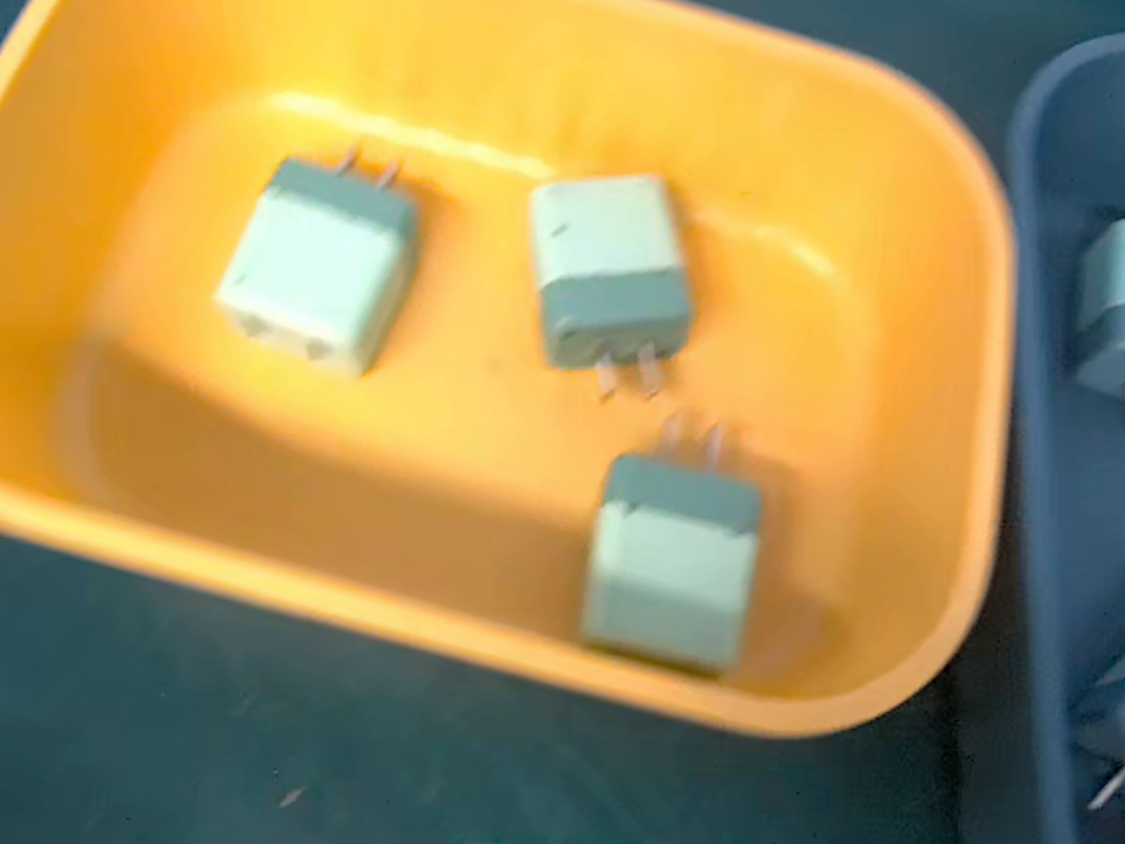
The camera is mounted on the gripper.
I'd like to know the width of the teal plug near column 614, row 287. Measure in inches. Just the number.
1.7
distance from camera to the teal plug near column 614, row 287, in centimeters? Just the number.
26.4
